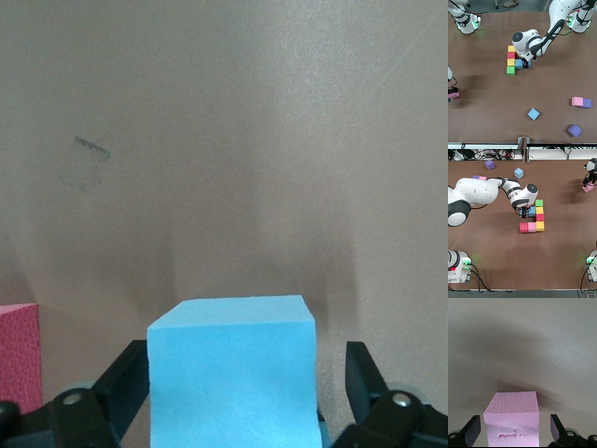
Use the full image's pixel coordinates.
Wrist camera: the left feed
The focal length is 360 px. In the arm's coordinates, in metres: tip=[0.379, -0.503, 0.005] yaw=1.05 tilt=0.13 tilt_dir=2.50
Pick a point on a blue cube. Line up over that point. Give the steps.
Blue cube: pixel (232, 370)
Spot straight below the gripper: (248, 364)
Error right in the image ≈ -0.003 m
Error up in the image ≈ 0.015 m
Image right, in the arm's axes = (cos(yaw), sin(yaw)) = (cos(1.05), sin(1.05)) = (0.498, 0.867)
Image up, in the arm's axes = (-sin(yaw), cos(yaw)) = (-0.867, 0.498)
Move = error right * image right + error up * image up = -0.003 * (0.498, 0.867) + 0.015 * (-0.867, 0.498) = (-0.014, 0.005) m
Target = tip + move = (0.379, -0.503) + (-0.014, 0.005) = (0.365, -0.498) m
Distance to move = sqrt((-0.014)^2 + 0.005^2) = 0.015 m
Lined up to begin with (within 0.02 m)? 0.015 < 0.02, so yes
